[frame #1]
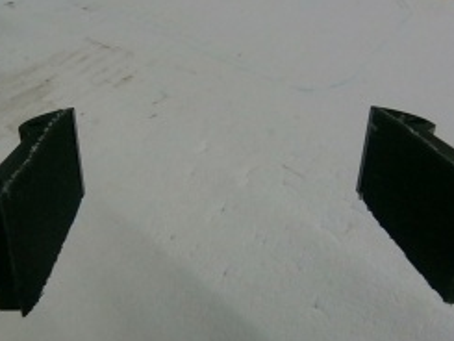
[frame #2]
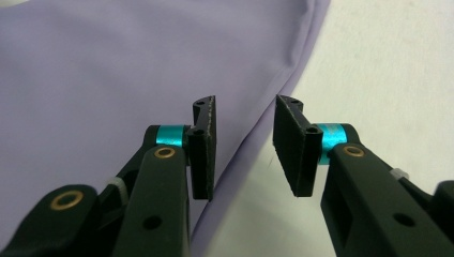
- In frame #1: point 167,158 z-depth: 217 millimeters.
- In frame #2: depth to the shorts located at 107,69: 136 millimeters.
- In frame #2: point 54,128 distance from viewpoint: 118 millimeters.
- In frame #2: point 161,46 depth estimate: 142 millimeters.
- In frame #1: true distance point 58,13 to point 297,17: 204 millimeters.
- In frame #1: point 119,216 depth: 190 millimeters.
